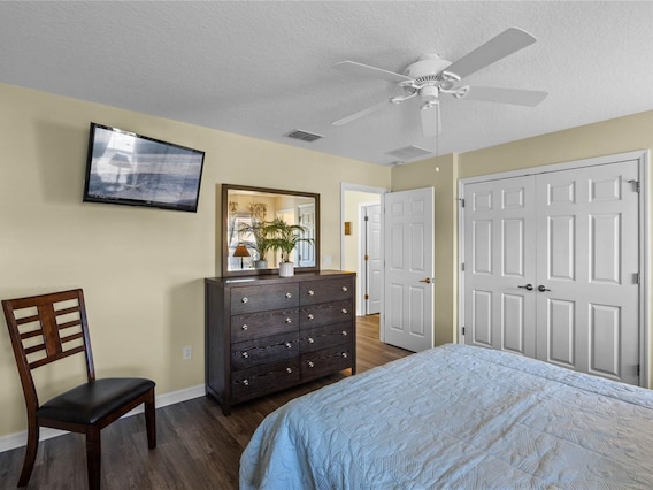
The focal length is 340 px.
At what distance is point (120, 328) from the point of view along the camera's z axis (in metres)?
2.74

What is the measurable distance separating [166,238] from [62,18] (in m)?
1.67

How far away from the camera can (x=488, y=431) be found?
4.40ft

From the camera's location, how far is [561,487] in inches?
41.1

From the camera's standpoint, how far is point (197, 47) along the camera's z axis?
6.14ft

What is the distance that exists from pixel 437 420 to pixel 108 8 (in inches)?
92.9

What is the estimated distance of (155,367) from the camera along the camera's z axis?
9.54ft

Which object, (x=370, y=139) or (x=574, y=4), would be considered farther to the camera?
(x=370, y=139)

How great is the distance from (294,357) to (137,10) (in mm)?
2719

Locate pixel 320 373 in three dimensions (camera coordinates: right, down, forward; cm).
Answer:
(-6, 127, 334)

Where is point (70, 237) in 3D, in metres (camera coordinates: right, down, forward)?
(-1.89, -0.06, 2.53)

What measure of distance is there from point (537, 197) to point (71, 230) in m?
4.10

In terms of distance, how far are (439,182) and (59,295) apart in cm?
384

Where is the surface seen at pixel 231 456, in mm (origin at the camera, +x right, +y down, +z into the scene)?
(-624, 1394, 2242)

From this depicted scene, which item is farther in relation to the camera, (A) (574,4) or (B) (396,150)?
(B) (396,150)

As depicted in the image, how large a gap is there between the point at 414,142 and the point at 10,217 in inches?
135

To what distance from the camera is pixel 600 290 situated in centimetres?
297

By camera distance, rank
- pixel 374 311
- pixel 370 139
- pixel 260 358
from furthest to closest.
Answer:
pixel 374 311, pixel 370 139, pixel 260 358

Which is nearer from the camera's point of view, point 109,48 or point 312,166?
point 109,48

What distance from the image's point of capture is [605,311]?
9.68 ft

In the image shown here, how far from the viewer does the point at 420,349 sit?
4253 mm

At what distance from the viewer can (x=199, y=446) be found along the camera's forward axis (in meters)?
2.34

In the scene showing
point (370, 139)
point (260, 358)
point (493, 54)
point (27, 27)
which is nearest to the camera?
point (493, 54)
